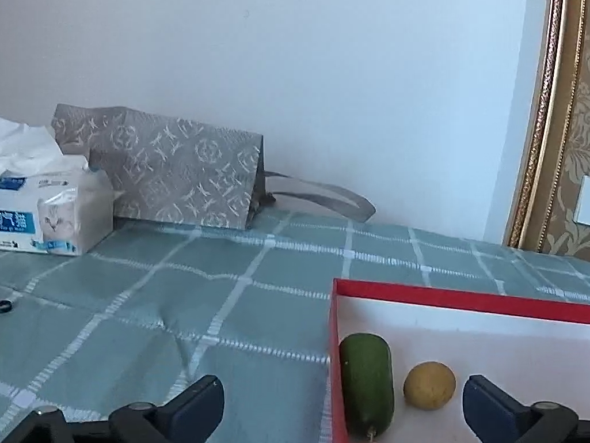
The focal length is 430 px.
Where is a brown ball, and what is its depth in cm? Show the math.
Pixel: (429, 385)
Edge pixels: (429, 361), (429, 411)
Apparent size = 411 − 361 = 50 px
True size ≈ 3.1 cm
Depth = focal length × true size / apparent size = 430 × 3.1 / 50 = 26.7 cm
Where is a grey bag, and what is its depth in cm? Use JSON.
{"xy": [170, 170], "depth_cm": 48.2}
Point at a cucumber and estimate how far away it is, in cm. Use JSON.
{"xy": [366, 383], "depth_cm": 22.6}
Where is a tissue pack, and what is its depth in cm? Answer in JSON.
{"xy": [41, 217], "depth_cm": 34.9}
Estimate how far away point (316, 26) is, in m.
0.693
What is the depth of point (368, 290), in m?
0.350
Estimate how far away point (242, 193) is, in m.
0.502
